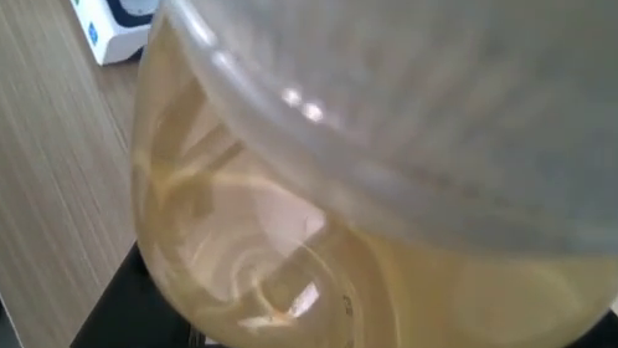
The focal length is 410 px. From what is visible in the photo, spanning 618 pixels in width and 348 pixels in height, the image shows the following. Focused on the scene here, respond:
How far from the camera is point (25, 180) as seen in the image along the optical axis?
32.4 cm

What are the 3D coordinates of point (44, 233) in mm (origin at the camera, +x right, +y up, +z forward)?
(-219, -49, 320)

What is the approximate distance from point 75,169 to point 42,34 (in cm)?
13.8

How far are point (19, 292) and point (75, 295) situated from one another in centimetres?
4.0

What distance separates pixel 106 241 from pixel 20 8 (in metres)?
0.24

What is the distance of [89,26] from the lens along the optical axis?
1.227 ft

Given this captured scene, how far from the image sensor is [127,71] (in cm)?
40.0

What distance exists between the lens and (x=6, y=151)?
32.3 cm

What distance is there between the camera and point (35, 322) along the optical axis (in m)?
0.30

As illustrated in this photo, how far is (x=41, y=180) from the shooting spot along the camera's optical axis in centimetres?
33.1

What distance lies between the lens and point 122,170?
14.51 inches

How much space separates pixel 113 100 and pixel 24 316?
204mm

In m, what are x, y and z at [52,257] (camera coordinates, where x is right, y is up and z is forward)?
(-0.210, -0.069, 0.319)

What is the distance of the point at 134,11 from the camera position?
36.2 cm

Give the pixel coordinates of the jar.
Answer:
[387, 198]
